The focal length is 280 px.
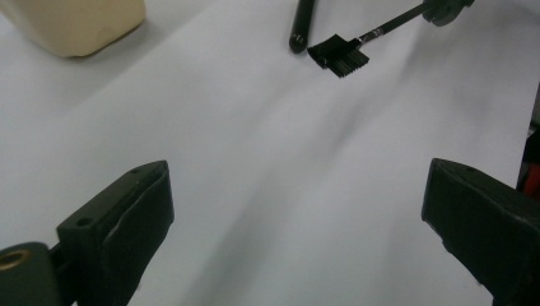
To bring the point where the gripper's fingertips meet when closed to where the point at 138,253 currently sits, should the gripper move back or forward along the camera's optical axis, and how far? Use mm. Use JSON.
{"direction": "back", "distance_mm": 43}

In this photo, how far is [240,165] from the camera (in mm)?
180

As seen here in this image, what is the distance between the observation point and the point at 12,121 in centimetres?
17.7

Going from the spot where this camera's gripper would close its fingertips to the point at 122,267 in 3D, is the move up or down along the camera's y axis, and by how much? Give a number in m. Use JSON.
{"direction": "down", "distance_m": 0.019}

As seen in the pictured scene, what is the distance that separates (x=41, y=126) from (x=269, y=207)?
156 millimetres

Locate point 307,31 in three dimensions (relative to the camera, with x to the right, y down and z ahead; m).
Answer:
(0.032, -0.105, 0.237)

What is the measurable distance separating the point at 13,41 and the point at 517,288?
12.29 inches

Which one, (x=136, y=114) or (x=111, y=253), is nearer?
(x=111, y=253)

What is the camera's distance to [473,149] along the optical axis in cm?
20.7

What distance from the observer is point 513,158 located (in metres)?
0.207

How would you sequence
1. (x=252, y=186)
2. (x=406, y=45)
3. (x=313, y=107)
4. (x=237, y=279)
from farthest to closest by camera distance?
1. (x=406, y=45)
2. (x=313, y=107)
3. (x=252, y=186)
4. (x=237, y=279)

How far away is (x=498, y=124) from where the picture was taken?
0.223 m

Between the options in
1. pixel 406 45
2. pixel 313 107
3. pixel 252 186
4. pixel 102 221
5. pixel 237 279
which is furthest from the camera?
pixel 406 45

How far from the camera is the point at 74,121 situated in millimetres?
182

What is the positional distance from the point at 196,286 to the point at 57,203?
0.304ft

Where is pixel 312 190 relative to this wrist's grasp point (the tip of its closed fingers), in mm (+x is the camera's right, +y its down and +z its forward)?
(17, 17, 63)

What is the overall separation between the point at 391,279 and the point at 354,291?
2.3 cm

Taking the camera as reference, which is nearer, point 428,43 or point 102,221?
point 102,221

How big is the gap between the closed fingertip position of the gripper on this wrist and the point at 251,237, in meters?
0.064

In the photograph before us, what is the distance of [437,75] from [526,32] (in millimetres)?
143

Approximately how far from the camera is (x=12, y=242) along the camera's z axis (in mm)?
143

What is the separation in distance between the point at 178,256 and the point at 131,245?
0.089 m

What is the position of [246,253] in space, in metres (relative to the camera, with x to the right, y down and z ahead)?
(-0.013, 0.056, 0.154)

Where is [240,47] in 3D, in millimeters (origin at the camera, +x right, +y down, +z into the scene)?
(-26, -89, 233)

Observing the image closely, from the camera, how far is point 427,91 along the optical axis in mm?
233

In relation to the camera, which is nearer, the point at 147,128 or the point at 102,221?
the point at 102,221

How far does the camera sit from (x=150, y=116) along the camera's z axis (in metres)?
0.190
